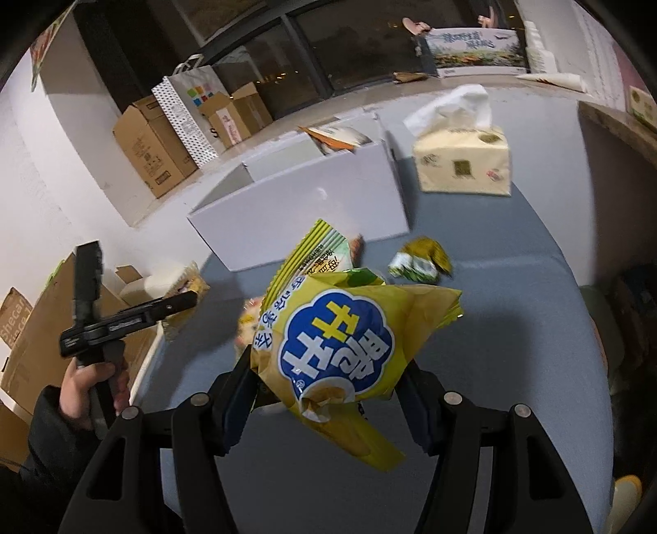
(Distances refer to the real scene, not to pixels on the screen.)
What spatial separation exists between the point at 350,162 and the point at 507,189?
8.49 inches

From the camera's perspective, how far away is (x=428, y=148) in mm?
274

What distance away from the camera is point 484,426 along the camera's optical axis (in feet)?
0.20

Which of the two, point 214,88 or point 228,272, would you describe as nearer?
point 228,272

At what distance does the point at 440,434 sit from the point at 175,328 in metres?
0.28

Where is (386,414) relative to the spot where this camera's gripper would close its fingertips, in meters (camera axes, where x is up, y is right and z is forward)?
(-0.061, 0.045, 0.038)

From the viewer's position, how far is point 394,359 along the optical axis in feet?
0.27

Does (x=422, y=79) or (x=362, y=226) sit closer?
(x=362, y=226)

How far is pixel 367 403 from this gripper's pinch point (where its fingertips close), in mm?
82

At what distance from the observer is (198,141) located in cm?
72.1

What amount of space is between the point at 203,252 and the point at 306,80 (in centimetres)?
77.0

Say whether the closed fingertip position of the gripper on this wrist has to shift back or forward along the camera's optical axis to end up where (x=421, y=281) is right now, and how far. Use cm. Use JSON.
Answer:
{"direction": "forward", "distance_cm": 9.3}

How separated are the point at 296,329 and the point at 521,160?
0.55 meters

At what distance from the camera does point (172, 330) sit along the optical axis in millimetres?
246

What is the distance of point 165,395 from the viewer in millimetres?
266

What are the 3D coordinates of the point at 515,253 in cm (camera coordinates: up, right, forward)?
(3.2, 19.7, 20.5)

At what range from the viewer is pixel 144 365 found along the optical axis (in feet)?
2.44

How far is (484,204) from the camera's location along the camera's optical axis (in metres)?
0.27

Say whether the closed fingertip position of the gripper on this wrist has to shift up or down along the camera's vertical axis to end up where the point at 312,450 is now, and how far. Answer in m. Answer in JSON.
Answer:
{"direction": "down", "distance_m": 0.094}

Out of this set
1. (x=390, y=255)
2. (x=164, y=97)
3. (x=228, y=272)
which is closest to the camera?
(x=390, y=255)

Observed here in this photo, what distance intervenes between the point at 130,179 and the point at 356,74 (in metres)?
0.98

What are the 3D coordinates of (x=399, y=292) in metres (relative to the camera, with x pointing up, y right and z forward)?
(-0.003, 0.027, 0.088)

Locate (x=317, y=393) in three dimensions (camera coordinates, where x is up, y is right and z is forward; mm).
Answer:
(-35, -2, 75)

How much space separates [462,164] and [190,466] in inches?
14.35

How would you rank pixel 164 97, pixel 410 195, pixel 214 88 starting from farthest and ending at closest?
1. pixel 214 88
2. pixel 164 97
3. pixel 410 195

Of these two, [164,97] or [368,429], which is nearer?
[368,429]

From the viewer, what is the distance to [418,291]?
0.09 metres
